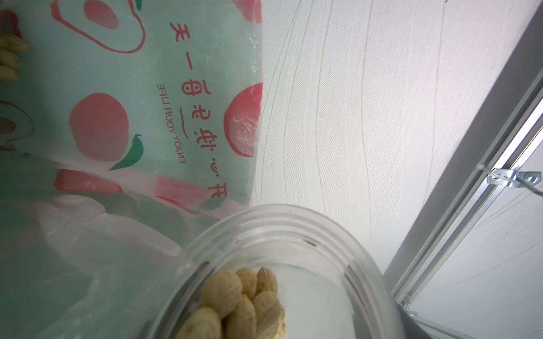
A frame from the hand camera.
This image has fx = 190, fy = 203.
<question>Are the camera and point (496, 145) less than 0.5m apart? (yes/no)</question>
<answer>Yes</answer>
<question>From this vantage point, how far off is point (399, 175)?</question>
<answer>Roughly 39.2cm</answer>
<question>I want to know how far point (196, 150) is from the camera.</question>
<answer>Roughly 17.1cm</answer>
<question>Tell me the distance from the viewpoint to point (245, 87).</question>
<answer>Roughly 15.0cm</answer>
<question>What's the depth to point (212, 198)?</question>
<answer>Roughly 17.6cm</answer>
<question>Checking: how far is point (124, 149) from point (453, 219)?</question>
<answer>Roughly 48.9cm</answer>
